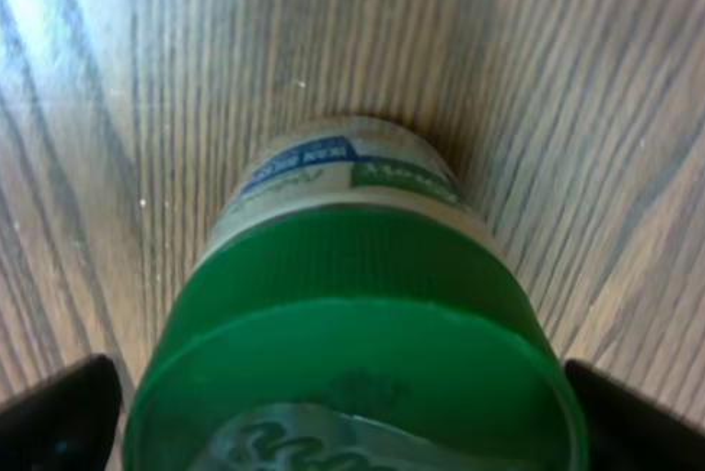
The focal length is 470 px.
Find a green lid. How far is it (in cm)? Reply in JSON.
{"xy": [352, 312], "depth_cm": 5.7}
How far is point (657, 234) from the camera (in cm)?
14.5
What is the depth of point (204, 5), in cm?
11.9
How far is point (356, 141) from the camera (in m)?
0.104
